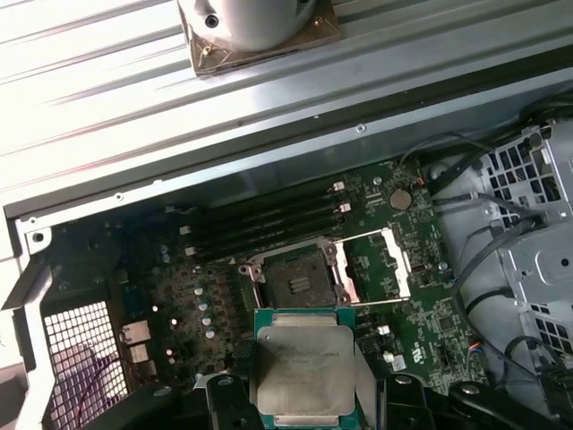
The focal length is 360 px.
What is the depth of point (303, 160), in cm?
25.9
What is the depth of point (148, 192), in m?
0.20
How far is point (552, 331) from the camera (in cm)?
31.3
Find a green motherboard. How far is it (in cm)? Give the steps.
Position in the image: (351, 237)
Opposite edges: (151, 333), (451, 269)
Size in pixels = √((451 − 151)² + (333 − 269)²) = 307 px
Physical size ≈ 28.3 cm
Distance = focal length × physical size ÷ size in pixels = 360 × 28.3 ÷ 307 = 33.2 cm
